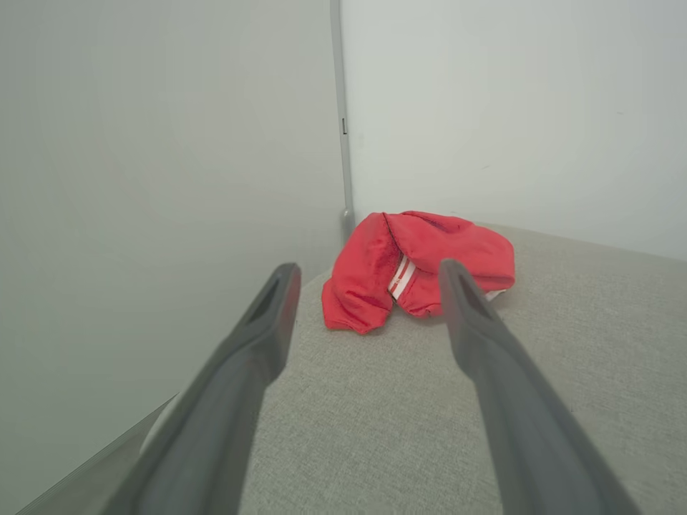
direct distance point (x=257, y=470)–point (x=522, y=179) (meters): 0.645
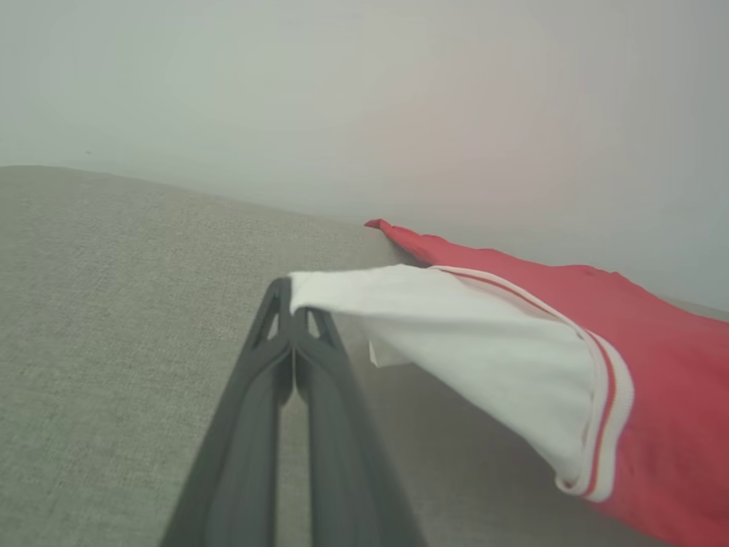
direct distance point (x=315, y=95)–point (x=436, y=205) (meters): 0.245
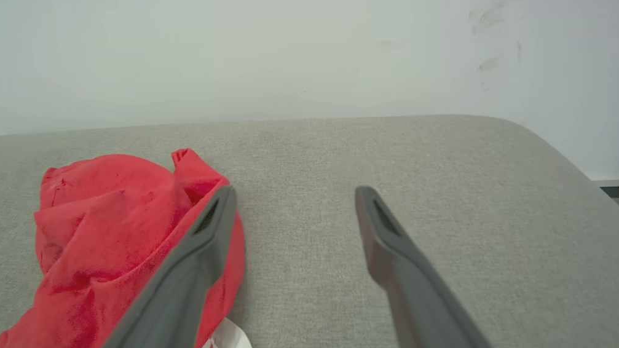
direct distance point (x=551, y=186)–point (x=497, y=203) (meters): 0.082
